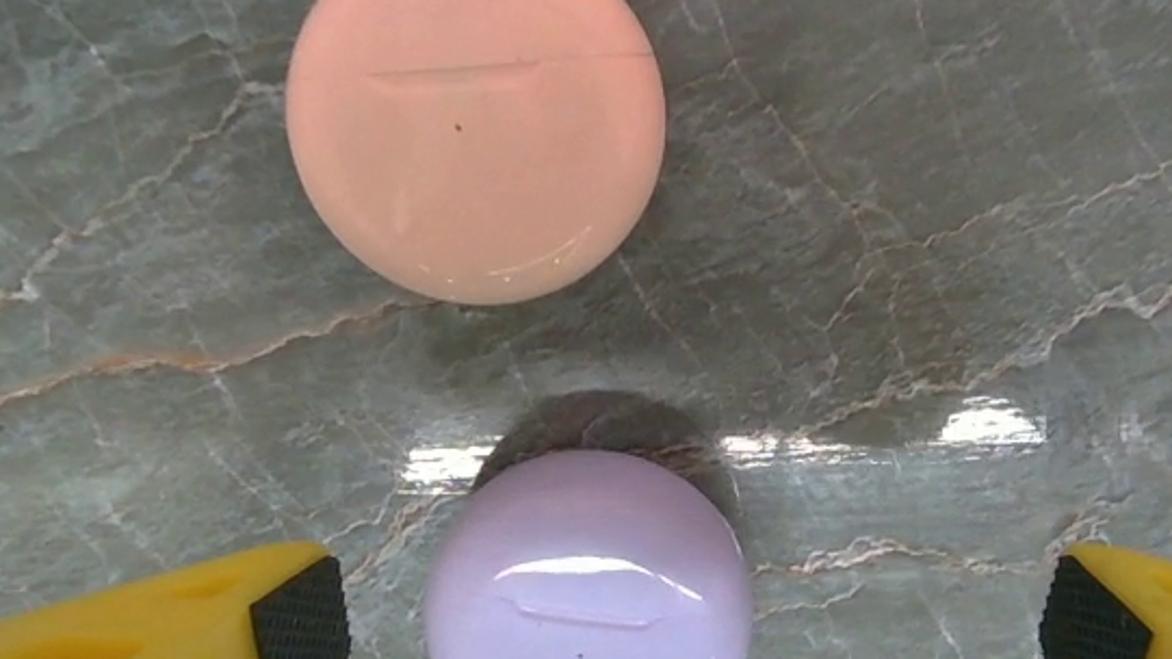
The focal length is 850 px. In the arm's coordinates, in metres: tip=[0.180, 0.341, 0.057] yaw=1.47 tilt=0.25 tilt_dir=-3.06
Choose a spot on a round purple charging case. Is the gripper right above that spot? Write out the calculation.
Round purple charging case: pixel (590, 608)
Going straight down, the gripper lands at: (706, 432)
Error right in the image: about -0.016 m
Error up in the image: about -0.020 m
Image right, in the arm's axes = (cos(yaw), sin(yaw)) = (cos(1.47), sin(1.47)) = (0.101, 0.995)
Image up, in the arm's axes = (-sin(yaw), cos(yaw)) = (-0.995, 0.101)
Move = error right * image right + error up * image up = -0.016 * (0.101, 0.995) + (-0.020) * (-0.995, 0.101) = (0.018, -0.018) m
Target = tip + move = (0.180, 0.341) + (0.018, -0.018) = (0.198, 0.323) m
Distance to move = sqrt(0.018^2 + (-0.018)^2) = 0.025 m
Lined up (within 0.02 m)? 0.025 >= 0.02, so no
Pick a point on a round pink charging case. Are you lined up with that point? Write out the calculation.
Round pink charging case: pixel (475, 109)
Going straight down, the gripper lands at: (706, 432)
Error right in the image: about -0.028 m
Error up in the image: about 0.051 m
Image right, in the arm's axes = (cos(yaw), sin(yaw)) = (cos(1.47), sin(1.47)) = (0.101, 0.995)
Image up, in the arm's axes = (-sin(yaw), cos(yaw)) = (-0.995, 0.101)
Move = error right * image right + error up * image up = -0.028 * (0.101, 0.995) + 0.051 * (-0.995, 0.101) = (-0.054, -0.023) m
Target = tip + move = (0.180, 0.341) + (-0.054, -0.023) = (0.126, 0.318) m
Distance to move = sqrt((-0.054)^2 + (-0.023)^2) = 0.059 m
Lined up (within 0.02 m)? 0.059 >= 0.02, so no
